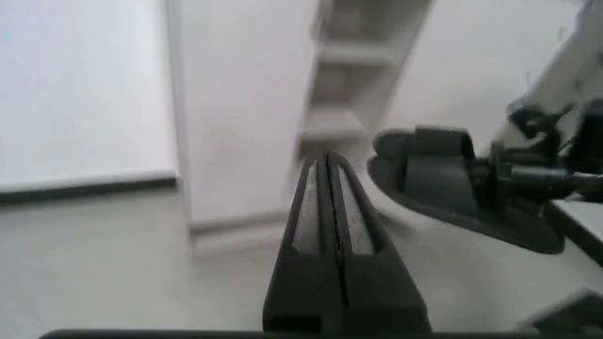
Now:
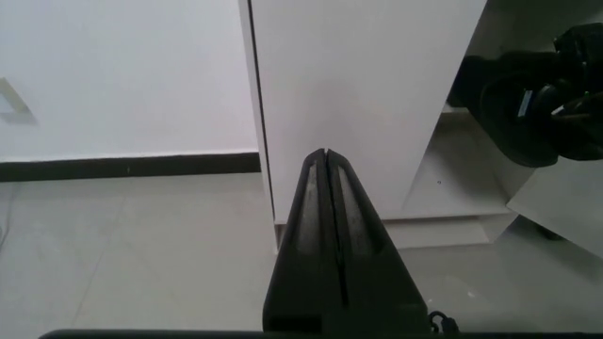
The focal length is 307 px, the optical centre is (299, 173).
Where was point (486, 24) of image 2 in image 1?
[319, 86]
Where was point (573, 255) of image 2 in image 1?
[387, 223]
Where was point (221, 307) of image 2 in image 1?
[154, 309]
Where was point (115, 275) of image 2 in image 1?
[43, 308]
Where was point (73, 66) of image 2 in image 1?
out of view
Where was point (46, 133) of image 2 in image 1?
out of view
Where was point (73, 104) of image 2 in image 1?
out of view
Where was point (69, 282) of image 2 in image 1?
out of view
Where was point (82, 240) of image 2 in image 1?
out of view
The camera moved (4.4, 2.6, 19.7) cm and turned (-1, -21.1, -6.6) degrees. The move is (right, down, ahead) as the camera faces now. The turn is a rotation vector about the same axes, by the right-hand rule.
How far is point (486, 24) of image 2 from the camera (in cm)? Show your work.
Same point in image 1: (319, 86)
Lens distortion: small
Without the rotation = (319, 86) rotated by (1, 21.1, 6.6) degrees = (453, 81)
Shift in y = 81 - 24 = 57 px
Pixels from centre = 81 - 173 = -92 px
Depth = (focal length × move down - pixels from centre × move ahead) / shift = (307 × 2.6 - (-92) × 19.7) / 57 = (798.2 - (-1812.4)) / 57 = 2610.6 / 57 = 45.8 cm
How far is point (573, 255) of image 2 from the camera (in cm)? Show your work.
Same point in image 1: (387, 223)
Lens distortion: too large to triangulate
Depth by eye ≈ 54.5 cm
